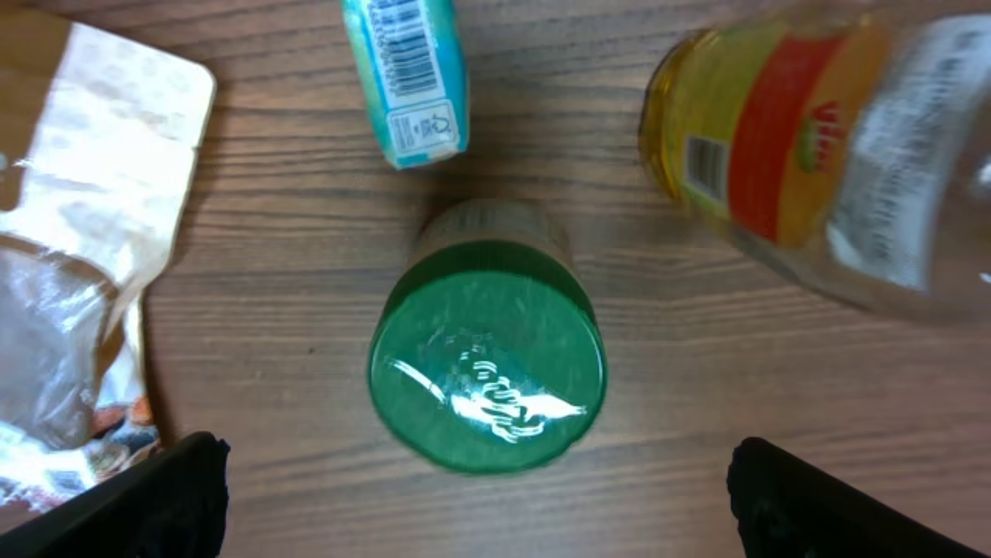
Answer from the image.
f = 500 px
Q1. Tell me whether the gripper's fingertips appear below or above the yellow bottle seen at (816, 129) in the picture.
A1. The gripper's fingertips appear below the yellow bottle seen at (816, 129) in the picture.

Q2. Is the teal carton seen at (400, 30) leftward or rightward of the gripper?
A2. I'd say left.

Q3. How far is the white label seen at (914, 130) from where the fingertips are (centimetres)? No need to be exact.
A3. The gap is 8 cm.

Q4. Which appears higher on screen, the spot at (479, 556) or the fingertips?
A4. In the image, the fingertips appear higher than the spot at (479, 556).

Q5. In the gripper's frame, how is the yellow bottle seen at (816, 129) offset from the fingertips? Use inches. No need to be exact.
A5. Shift 2 in right, 2 in up and 1 in forward.

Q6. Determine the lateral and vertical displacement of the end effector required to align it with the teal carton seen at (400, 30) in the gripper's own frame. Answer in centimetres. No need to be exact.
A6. The in-plane displacement from the gripper axis to the teal carton seen at (400, 30) amounts to 3 cm left and 8 cm up.

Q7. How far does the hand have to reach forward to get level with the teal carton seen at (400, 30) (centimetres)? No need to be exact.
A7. Something like 8 cm.

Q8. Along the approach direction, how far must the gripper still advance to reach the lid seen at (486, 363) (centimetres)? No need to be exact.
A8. The lid seen at (486, 363) is 4 cm ahead.

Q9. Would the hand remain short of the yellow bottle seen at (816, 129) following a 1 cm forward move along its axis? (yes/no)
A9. yes

